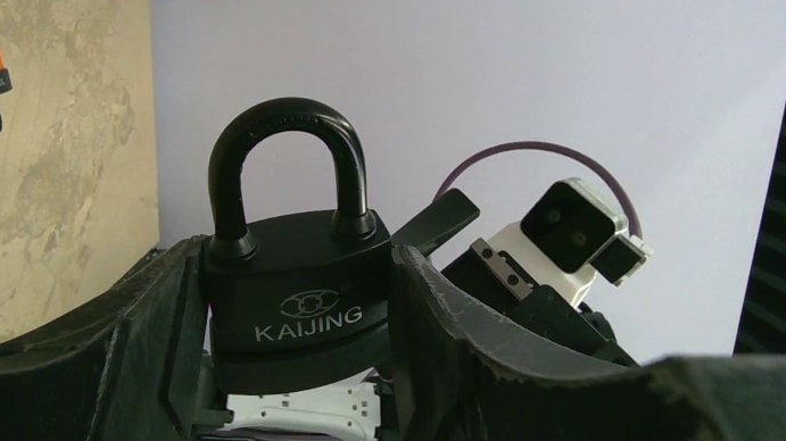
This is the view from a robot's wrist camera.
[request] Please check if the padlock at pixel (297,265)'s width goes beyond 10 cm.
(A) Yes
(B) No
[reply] B
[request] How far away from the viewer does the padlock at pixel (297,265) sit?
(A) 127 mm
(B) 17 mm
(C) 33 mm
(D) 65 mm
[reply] A
